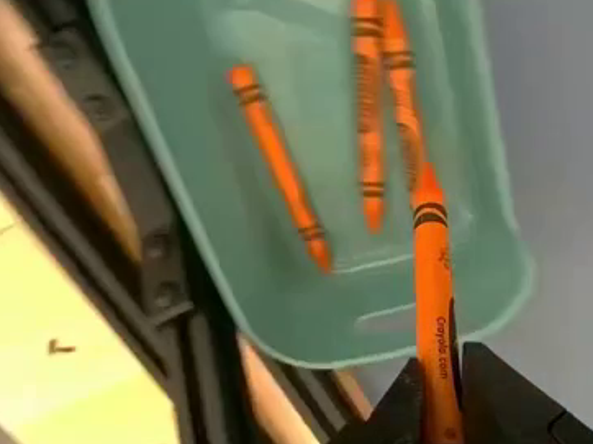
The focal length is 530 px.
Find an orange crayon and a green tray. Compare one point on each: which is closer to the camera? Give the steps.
Orange crayon: pixel (241, 77), depth: about 20.4 cm
Green tray: pixel (187, 27), depth: about 18.4 cm
Depths: 18.4 < 20.4
Answer: green tray
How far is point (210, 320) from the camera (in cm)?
18.8
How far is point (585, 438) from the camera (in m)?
0.067
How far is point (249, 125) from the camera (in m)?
0.212
